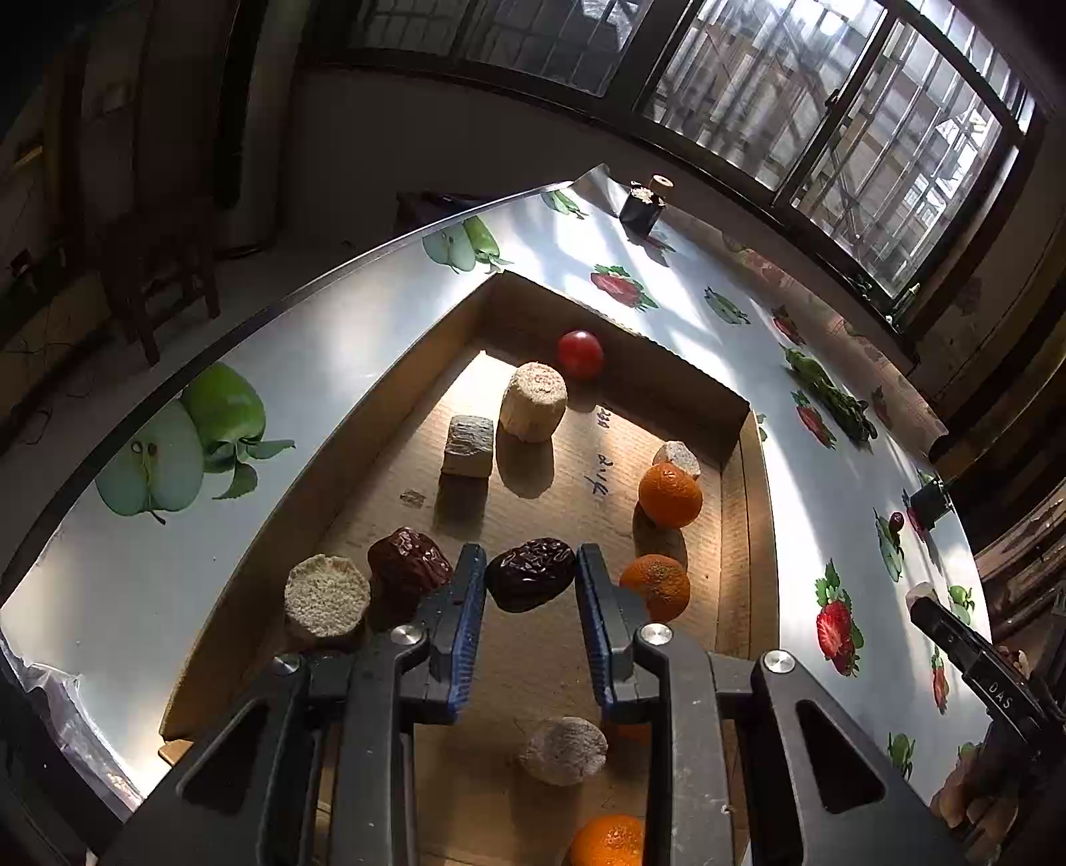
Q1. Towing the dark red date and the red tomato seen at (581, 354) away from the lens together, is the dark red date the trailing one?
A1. Yes.

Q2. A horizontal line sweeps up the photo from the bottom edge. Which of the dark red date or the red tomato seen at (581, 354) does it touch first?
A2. The dark red date.

